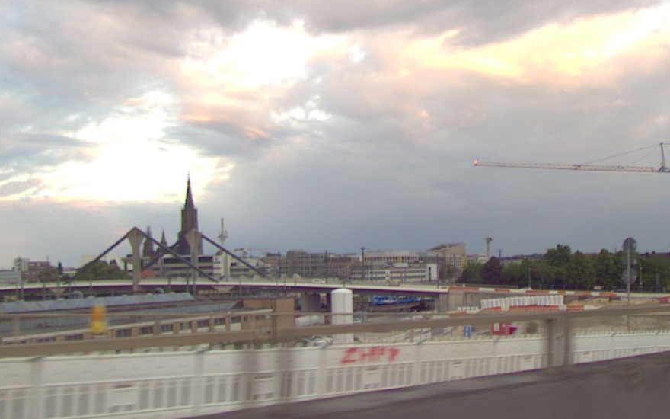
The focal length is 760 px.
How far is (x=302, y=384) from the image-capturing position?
1134cm

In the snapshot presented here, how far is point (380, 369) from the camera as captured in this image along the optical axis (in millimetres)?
12399

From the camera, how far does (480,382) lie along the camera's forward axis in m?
14.1

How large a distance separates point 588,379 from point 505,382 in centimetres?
346

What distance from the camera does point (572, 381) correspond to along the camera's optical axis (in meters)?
15.5

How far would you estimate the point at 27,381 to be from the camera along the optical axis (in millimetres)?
8759

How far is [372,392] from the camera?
12.3 m

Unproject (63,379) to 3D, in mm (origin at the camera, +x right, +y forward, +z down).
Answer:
(-3222, 8982, 1945)

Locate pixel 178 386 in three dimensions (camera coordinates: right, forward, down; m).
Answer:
(-2.09, 10.07, 2.29)

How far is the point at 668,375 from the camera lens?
5494 millimetres

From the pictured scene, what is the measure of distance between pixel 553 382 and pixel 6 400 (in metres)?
11.1

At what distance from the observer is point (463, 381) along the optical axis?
13.8 m

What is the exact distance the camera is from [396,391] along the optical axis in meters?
12.7

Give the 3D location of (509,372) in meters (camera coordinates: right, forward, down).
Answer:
(3.47, 14.67, 3.10)
